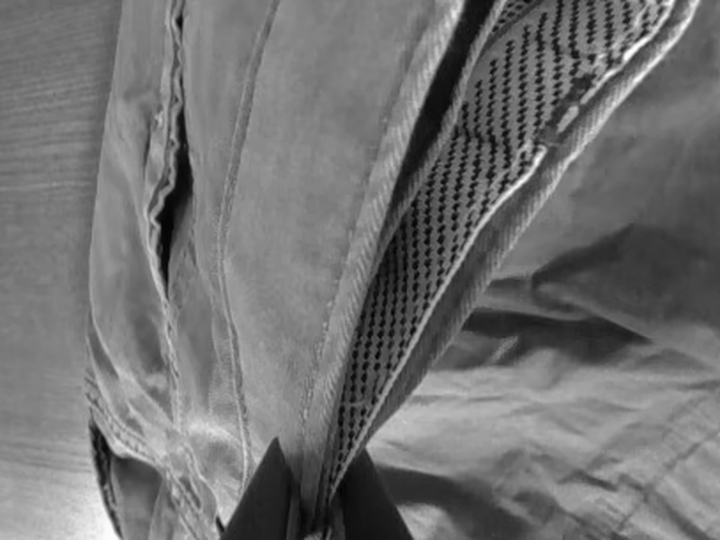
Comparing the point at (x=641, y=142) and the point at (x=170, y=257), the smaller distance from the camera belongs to the point at (x=641, y=142).
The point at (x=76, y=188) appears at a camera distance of 289 mm.
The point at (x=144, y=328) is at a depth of 264 mm.
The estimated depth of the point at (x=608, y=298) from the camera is 218 mm.
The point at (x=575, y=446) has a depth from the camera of 234 mm.
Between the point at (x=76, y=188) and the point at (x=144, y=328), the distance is 87 mm.
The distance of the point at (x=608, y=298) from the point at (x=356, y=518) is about 178 mm.
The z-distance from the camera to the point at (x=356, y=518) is 66 mm.
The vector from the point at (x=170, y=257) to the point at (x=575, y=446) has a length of 186 mm.
